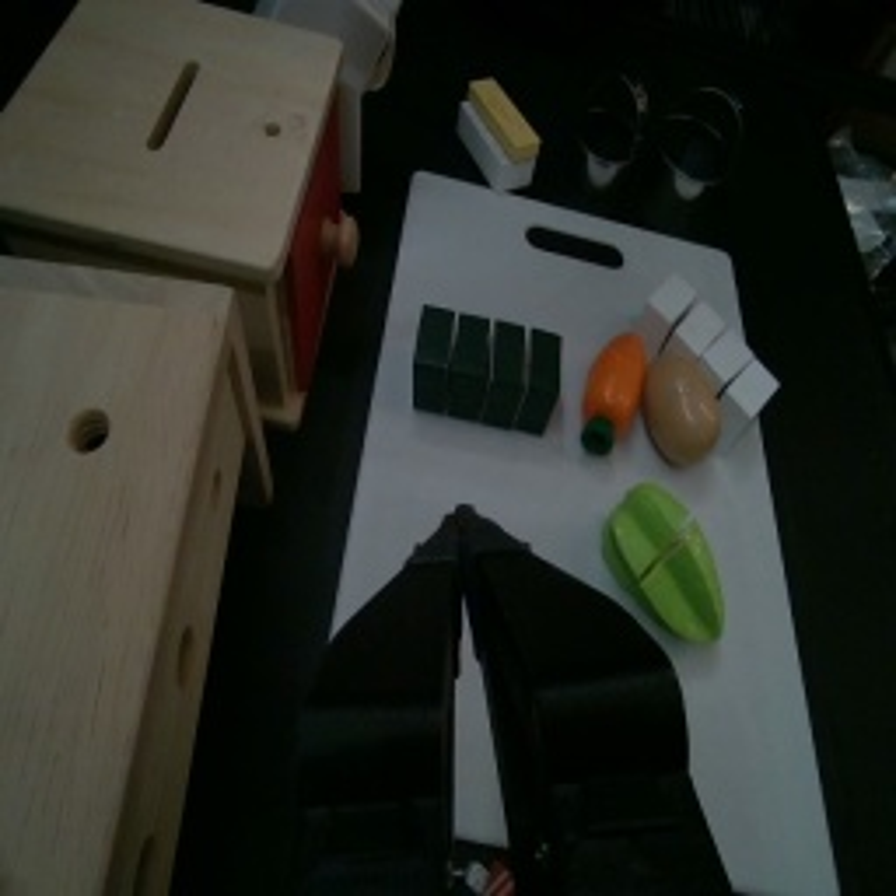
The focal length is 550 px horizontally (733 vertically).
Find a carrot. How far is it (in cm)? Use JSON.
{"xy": [614, 386], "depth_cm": 32.6}
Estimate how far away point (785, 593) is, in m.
0.324
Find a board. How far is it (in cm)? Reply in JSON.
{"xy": [526, 456], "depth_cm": 33.7}
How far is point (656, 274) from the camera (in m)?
0.416
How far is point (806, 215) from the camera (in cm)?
47.6
